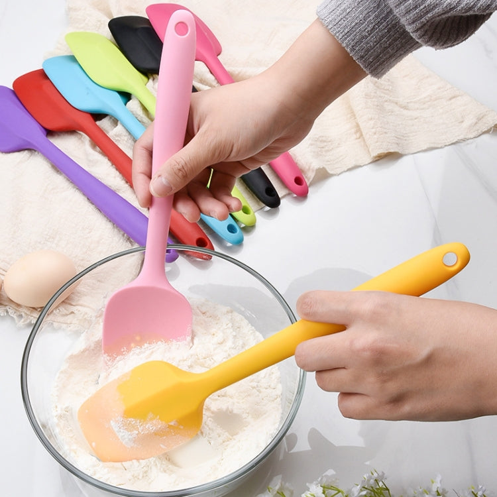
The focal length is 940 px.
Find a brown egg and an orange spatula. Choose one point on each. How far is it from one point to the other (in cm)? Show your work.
Brown egg: at (38, 277), depth ≈ 68.4 cm
Orange spatula: at (183, 394), depth ≈ 61.1 cm
Offset across the image ≈ 13.2 cm
Depth offset = 68.4 - 61.1 = 7.3 cm
Total distance = √(offset across the image² + depth offset²) = √(13.2² + 7.3²) = 15.1 cm
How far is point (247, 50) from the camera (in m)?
0.891
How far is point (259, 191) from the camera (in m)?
0.773
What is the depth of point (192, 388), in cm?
60.9
